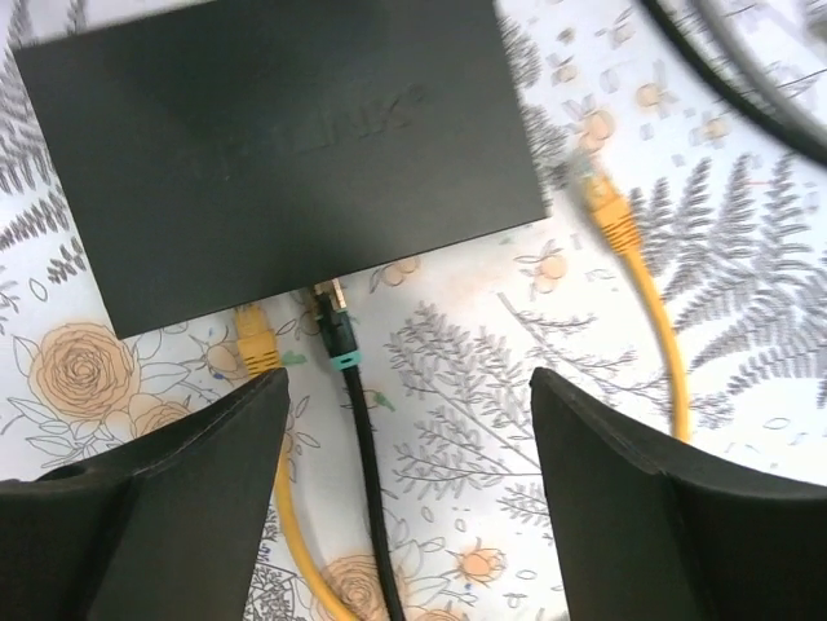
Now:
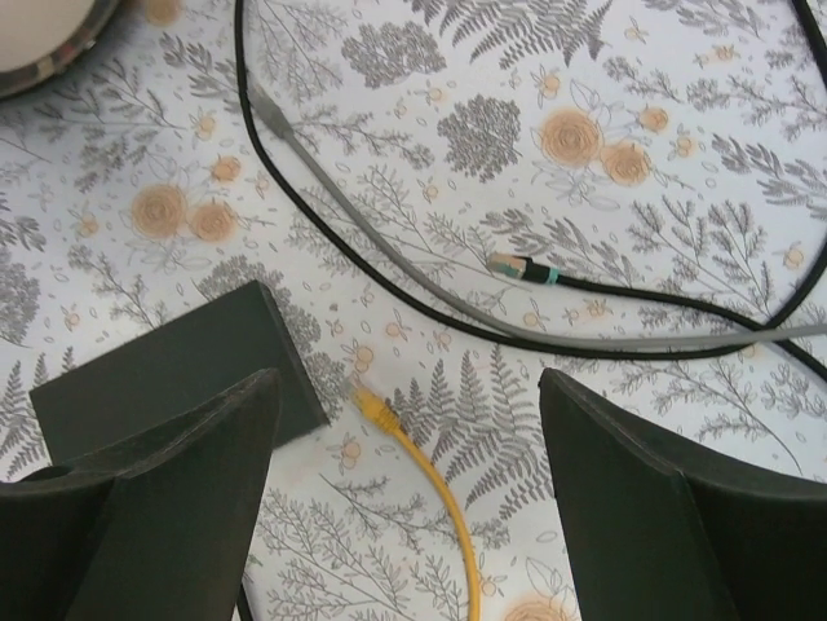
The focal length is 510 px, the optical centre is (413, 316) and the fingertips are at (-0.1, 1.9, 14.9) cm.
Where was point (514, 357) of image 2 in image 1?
[806, 178]
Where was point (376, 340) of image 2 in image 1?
[620, 108]
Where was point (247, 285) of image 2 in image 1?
out of view
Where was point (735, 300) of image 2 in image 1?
out of view
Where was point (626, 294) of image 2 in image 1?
out of view
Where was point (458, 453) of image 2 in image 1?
[695, 298]
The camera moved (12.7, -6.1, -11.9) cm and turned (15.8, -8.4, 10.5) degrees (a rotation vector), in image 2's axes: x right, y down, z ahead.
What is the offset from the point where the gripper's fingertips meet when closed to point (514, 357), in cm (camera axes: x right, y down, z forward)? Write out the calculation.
Same point in image 1: (806, 178)
Lens distortion: small
Corrected for the turn = (806, 178) rotated by (-15.8, 8.4, -10.5) degrees = (889, 233)
Shift in x = 889 - 514 = 375 px
Pixels from centre = 889 - 413 = 476 px
Depth = (focal length * move right - pixels from centre * move ahead) / shift = (510 * 12.7 - 476 * (-11.9)) / 375 = (6477 - (-5664.4)) / 375 = 12141.4 / 375 = 32.4 cm
Right of the camera = (x - centre x) * depth / focal length = (514 - 413) * 32.4 / 510 = 6.4 cm
Down from the camera = (y - centre y) * depth / focal length = (357 - 316) * 32.4 / 510 = 2.6 cm
From the fingertips = (right, down, depth) - fingertips = (6.4, 2.6, 32.4) - (-0.1, 1.9, 14.9) = (6.5, 0.7, 17.5) cm
Between the fingers? no
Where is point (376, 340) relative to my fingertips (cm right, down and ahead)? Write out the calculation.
Same point in image 1: (620, 108)
Lens distortion: small
Corrected for the turn = (620, 108) rotated by (-15.8, 8.4, -10.5) degrees = (662, 211)
Shift in x = 662 - 376 = 286 px
Pixels from centre = 662 - 413 = 249 px
Depth = (focal length * move right - pixels from centre * move ahead) / shift = (510 * 12.7 - 249 * (-11.9)) / 286 = (6477 - (-2963.1)) / 286 = 9440.1 / 286 = 33.0 cm
Right of the camera = (x - centre x) * depth / focal length = (376 - 413) * 33.0 / 510 = -2.4 cm
Down from the camera = (y - centre y) * depth / focal length = (340 - 316) * 33.0 / 510 = 1.6 cm
From the fingertips = (right, down, depth) - fingertips = (-2.4, 1.6, 33.0) - (-0.1, 1.9, 14.9) = (-2.3, -0.3, 18.1) cm
Between the fingers? no
